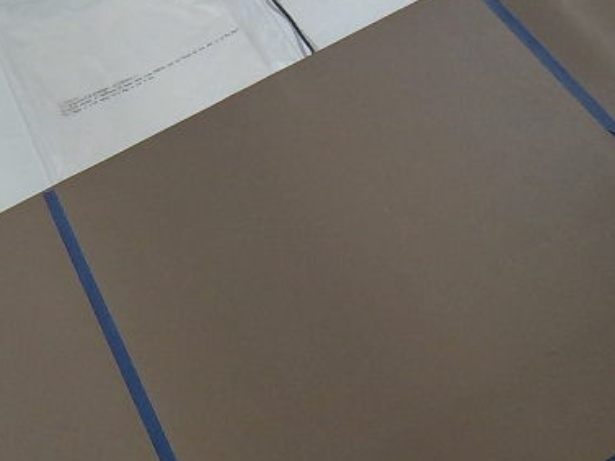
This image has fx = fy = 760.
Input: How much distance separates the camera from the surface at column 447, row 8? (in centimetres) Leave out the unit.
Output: 66.2
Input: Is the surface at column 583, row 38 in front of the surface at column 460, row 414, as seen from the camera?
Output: no
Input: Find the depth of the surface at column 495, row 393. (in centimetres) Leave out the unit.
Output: 49.0
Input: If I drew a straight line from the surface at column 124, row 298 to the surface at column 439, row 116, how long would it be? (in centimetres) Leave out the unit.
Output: 28.1
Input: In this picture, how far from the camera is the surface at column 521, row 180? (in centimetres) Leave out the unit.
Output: 56.8
